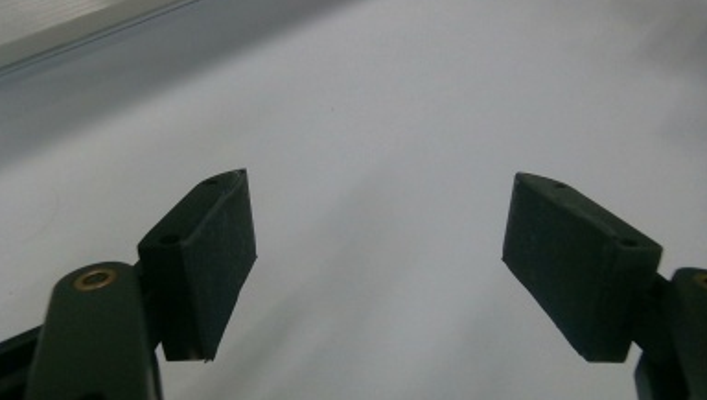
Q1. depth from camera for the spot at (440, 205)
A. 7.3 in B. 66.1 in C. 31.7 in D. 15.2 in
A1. A

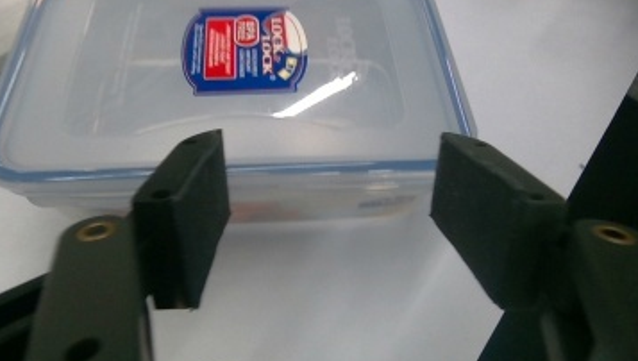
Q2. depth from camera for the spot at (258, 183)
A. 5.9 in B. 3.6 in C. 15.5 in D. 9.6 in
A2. A

